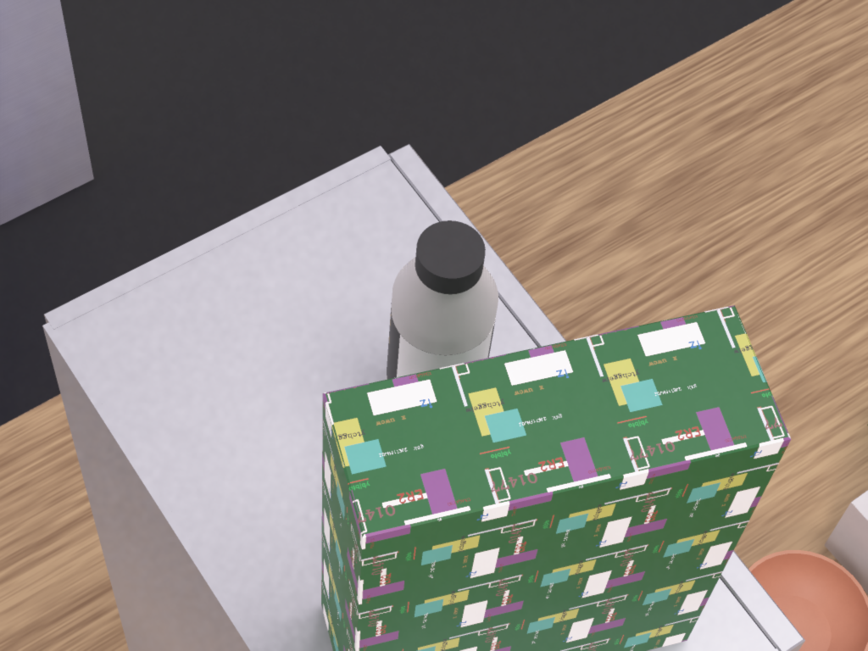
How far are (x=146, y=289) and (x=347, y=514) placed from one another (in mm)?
294

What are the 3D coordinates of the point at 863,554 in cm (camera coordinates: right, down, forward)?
(34.6, 18.5, 140.4)

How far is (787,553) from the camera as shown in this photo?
1.405 meters

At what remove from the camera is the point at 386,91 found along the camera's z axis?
2621mm

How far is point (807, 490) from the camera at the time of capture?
1.477 m

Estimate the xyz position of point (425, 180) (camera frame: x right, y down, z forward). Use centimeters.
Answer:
(-0.4, -7.7, 92.3)

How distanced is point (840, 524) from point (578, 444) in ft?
2.785

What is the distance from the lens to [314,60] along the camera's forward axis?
264.3cm

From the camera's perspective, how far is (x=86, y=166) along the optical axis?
247.0 cm

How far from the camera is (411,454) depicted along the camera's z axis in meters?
0.611

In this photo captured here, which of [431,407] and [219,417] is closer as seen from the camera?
[431,407]

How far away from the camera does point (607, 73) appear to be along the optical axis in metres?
2.664

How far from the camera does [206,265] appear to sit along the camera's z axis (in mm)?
888

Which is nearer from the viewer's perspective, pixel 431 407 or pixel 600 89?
pixel 431 407

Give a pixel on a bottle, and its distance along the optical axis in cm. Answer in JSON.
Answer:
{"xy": [442, 303], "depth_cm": 76.2}

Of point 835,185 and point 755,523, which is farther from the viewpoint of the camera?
point 835,185

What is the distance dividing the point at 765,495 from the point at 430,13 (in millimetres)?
1412

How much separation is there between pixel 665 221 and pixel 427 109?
3.438 feet
